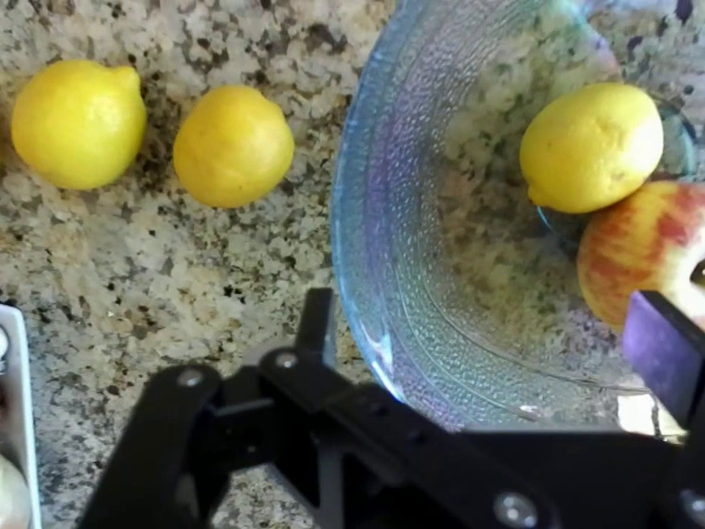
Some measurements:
The segment joining the bright yellow oval lemon at pixel (592, 147) and pixel (117, 87) has a length of 228 mm.
The distance from the camera to the bright yellow oval lemon at pixel (592, 147) comes out to 237 mm.
Measured from the camera, pixel (187, 296) is 354 mm away.
A string stretched from pixel (53, 47) to pixel (513, 314) would measure 304 mm.
Comparing how far pixel (513, 314) and pixel (462, 441) are from the camera, the farther is pixel (513, 314).
As for pixel (700, 306) and pixel (53, 47), the farther away is pixel (53, 47).
The direct distance between pixel (700, 306) and pixel (579, 240) works out to 86 mm.
